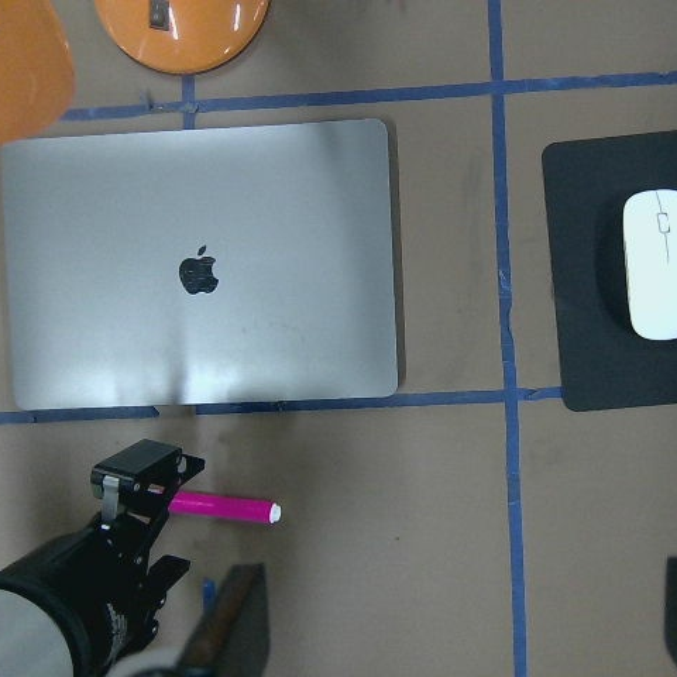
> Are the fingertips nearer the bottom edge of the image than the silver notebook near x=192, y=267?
Yes.
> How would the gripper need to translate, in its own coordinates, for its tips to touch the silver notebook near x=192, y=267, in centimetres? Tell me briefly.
That's 18.4 cm left, 7.8 cm up and 35.0 cm forward.
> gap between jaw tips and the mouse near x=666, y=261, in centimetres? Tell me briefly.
Close to 37.9 cm.
